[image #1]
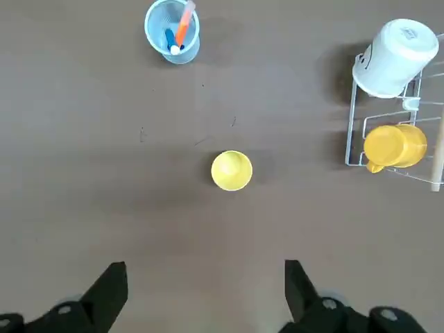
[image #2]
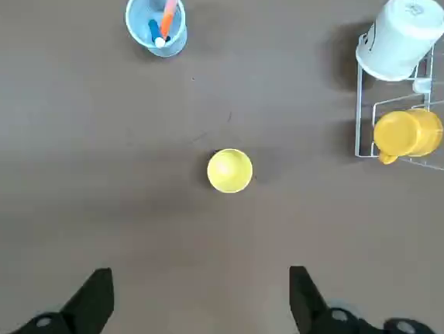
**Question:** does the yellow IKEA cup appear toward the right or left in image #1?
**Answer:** right

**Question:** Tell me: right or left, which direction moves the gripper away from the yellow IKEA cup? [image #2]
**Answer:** left

